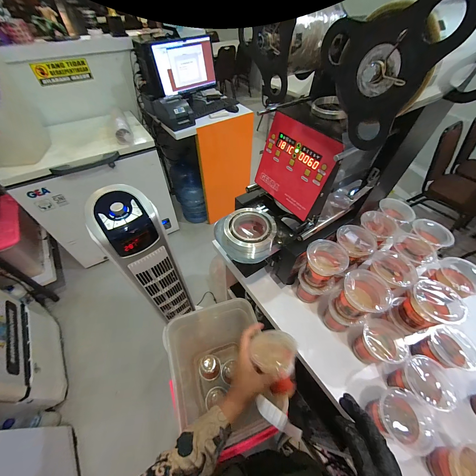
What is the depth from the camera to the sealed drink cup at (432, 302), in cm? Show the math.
Opposite edges: (387, 311), (467, 311)
Actual size across the line of sight ~ 17.3 cm
Size in the image = 467 - 387 = 80 px
Focal length ~ 210 px
Distance from the camera = focal length * actual size / size in the image = 210 * 17.3 / 80 = 45.4 cm
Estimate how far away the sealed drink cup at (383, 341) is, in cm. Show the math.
Opposite edges: (351, 347), (408, 347)
Actual size across the line of sight ~ 13.5 cm
Size in the image = 408 - 351 = 57 px
Distance from the camera = focal length * actual size / size in the image = 210 * 13.5 / 57 = 49.7 cm
